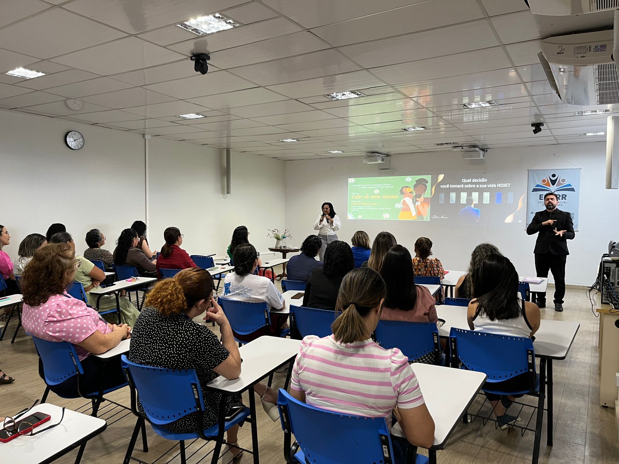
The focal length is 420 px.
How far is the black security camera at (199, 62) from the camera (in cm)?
346.1
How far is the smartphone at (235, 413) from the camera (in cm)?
208.8
